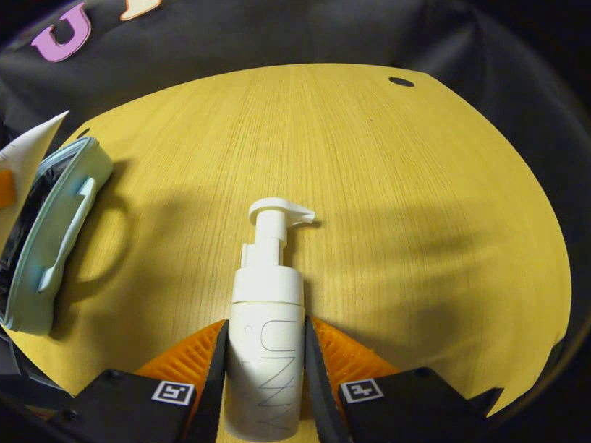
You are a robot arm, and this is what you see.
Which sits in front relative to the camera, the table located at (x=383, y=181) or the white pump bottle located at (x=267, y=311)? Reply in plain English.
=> The white pump bottle.
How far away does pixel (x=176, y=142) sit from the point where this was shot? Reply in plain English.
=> I'd say 11.7in.
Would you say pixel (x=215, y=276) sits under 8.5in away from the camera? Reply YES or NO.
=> YES
